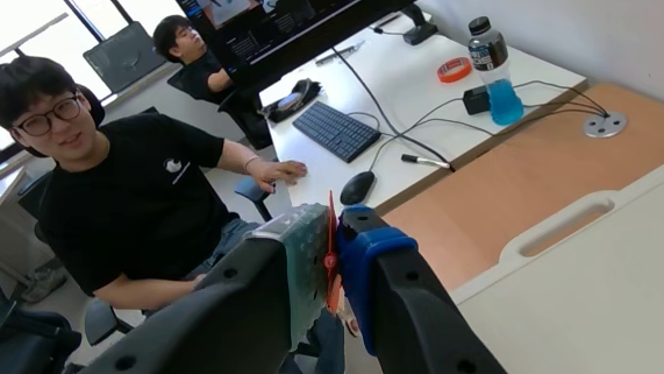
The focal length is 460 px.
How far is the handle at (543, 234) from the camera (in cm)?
45.0
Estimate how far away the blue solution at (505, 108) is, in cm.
96.2
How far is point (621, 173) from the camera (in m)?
0.742
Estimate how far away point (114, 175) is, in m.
1.132
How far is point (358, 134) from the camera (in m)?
1.179
